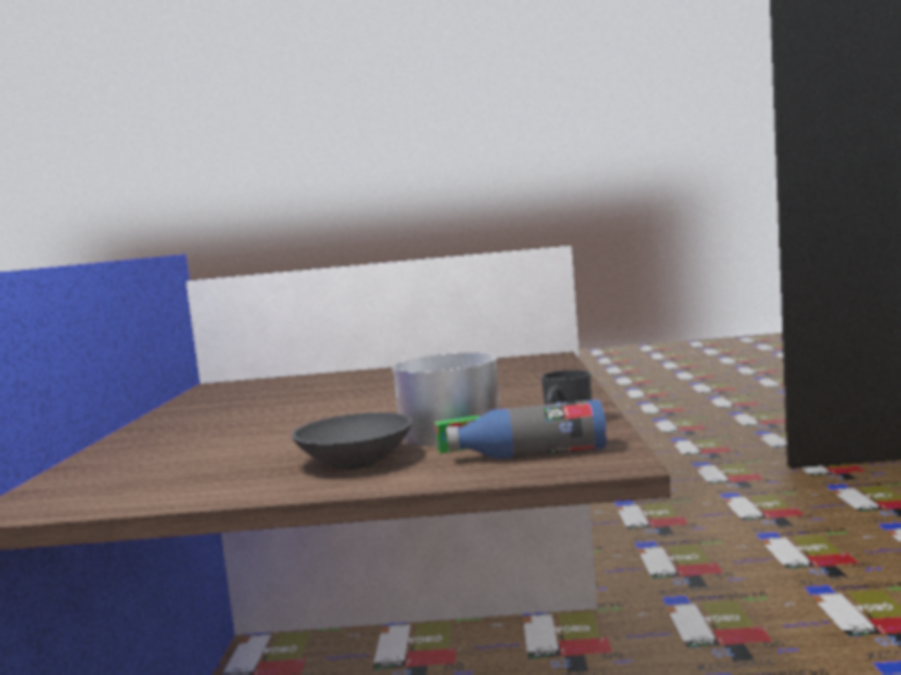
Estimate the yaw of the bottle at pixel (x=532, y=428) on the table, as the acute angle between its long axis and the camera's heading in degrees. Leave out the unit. 89
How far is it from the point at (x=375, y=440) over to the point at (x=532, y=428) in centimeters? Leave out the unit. 19.5
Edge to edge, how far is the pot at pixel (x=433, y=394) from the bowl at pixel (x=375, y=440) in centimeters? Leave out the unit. 1.5
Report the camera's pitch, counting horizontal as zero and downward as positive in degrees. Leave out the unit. 8
